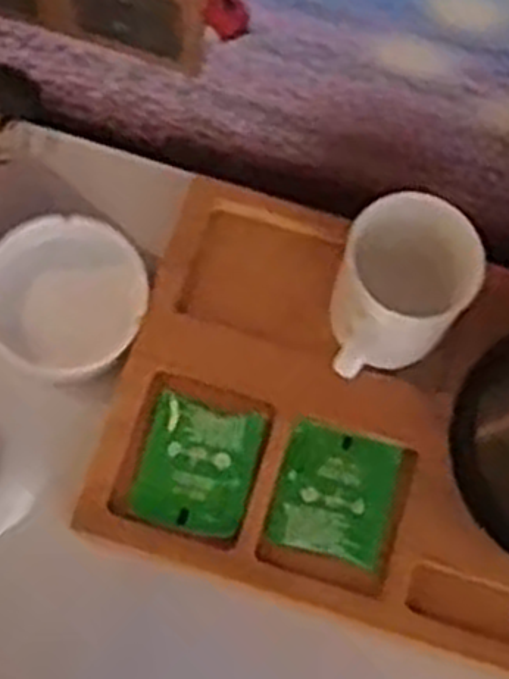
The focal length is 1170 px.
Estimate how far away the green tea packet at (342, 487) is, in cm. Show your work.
Opposite edges: (356, 434), (322, 556)
Physical size ≈ 7.3 cm
Apparent size = √((356 - 322)² + (556 - 434)²) = 127 px
Distance from the camera = focal length × physical size / apparent size = 1170 × 7.3 / 127 = 67.3 cm
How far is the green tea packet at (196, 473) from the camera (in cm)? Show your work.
Opposite edges: (204, 402), (167, 529)
Physical size ≈ 7.6 cm
Apparent size = √((204 - 167)² + (529 - 402)²) = 132 px
Distance from the camera = focal length × physical size / apparent size = 1170 × 7.6 / 132 = 67.4 cm
